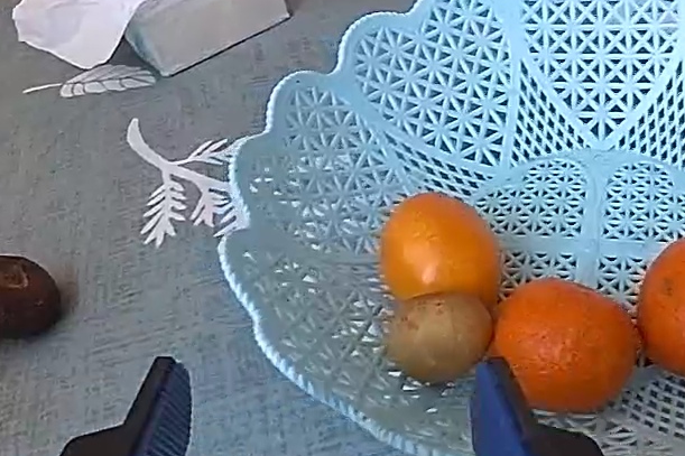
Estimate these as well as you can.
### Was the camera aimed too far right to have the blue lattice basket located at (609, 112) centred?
no

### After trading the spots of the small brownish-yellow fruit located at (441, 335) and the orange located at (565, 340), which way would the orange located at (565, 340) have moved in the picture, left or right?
left

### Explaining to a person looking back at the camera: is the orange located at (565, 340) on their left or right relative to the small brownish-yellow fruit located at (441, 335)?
left

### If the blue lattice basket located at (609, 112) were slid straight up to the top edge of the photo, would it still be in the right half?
yes

